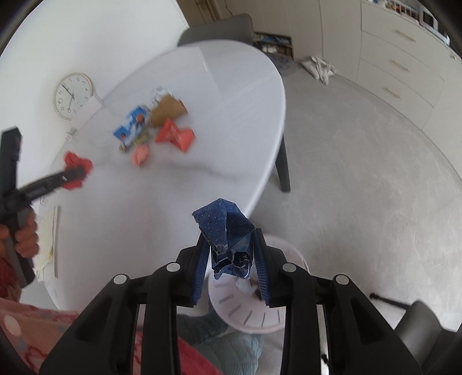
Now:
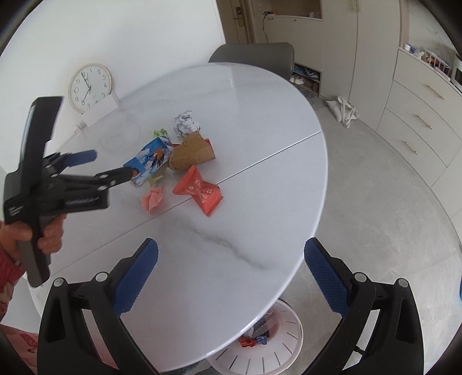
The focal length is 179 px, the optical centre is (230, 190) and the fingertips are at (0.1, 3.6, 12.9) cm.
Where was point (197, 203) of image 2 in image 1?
[175, 146]
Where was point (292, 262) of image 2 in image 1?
[261, 168]
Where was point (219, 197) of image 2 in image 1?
[192, 136]
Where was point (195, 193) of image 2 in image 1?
[172, 138]
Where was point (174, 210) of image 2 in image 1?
[158, 157]
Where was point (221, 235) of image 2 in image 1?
[197, 163]
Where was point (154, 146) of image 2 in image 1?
[136, 114]
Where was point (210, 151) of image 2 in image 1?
[181, 106]
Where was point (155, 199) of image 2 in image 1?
[142, 154]
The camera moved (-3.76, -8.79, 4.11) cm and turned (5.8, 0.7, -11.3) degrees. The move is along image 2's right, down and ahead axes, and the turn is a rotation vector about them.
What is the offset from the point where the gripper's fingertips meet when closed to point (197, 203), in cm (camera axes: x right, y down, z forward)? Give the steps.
Match in image 1: (175, 146)
Lens distortion: too large to triangulate
Depth by eye ≈ 28.0 cm
Right of the camera ≈ -5.3 cm
Down from the camera ≈ 2.2 cm
Offset = (right, down, depth) - fingertips = (-5.3, 2.2, 28.0) - (0.1, 3.6, 12.9) = (-5.4, -1.4, 15.1) cm
Would closing now pinch that exact spot? no
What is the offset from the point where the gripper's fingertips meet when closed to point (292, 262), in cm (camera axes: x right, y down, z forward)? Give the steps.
Match in image 1: (261, 168)
Lens distortion: too large to triangulate
Depth by eye ≈ 20.6 cm
Right of the camera ≈ 7.9 cm
Down from the camera ≈ 9.2 cm
Offset = (right, down, depth) - fingertips = (7.9, 9.2, 20.6) - (0.1, 3.6, 12.9) = (7.8, 5.6, 7.7) cm
Would closing now pinch that exact spot? no
